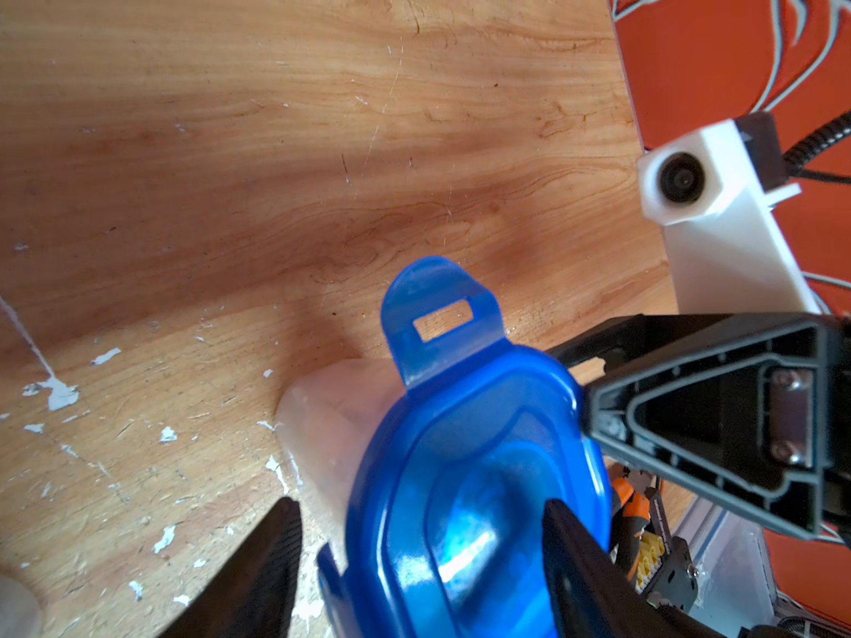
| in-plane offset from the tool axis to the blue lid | Right by 0.4 in / up by 0.3 in. |
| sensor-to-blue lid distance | 3.7 in. |
